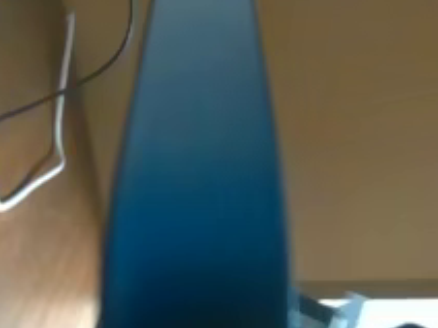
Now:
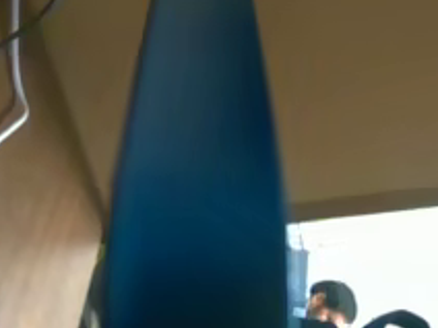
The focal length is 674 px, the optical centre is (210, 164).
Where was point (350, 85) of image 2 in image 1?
[357, 175]
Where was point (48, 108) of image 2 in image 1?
[80, 165]
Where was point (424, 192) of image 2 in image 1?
[417, 284]
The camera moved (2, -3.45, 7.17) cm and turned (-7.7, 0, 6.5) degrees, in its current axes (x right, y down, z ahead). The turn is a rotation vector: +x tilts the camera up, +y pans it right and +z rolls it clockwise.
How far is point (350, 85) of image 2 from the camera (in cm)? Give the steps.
In image 1: (357, 175)
Lens distortion: small
With the camera's turn undone = (357, 175) rotated by (7.7, 0, -6.5) degrees = (353, 67)
Shift in y = 67 - 85 = -18 px
Pixels from centre = 67 - 164 = -97 px
Depth = (focal length * move down - pixels from centre * move ahead) / shift = (674 * (-3.45) - (-97) * 7.17) / (-18) = (-2325.3 - (-695.49)) / (-18) = -1629.81 / (-18) = 90.5 cm
